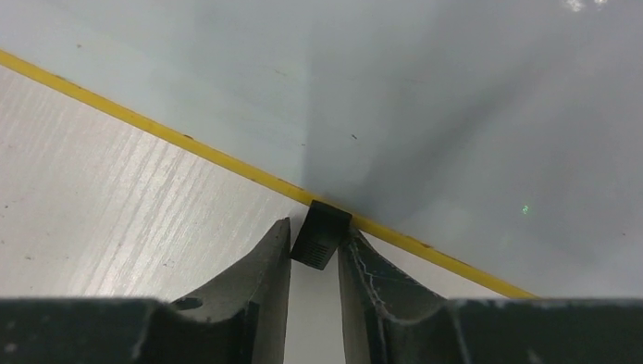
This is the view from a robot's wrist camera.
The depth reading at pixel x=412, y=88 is 13.3 centimetres.
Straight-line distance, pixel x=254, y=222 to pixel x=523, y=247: 9.7 centimetres.
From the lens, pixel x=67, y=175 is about 14.7 centimetres away.
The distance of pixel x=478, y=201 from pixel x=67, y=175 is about 15.0 centimetres.
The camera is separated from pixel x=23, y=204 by 14.5 centimetres.
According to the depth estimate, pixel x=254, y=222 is 15.2 centimetres from the camera.
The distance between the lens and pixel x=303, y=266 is 15.4 centimetres.
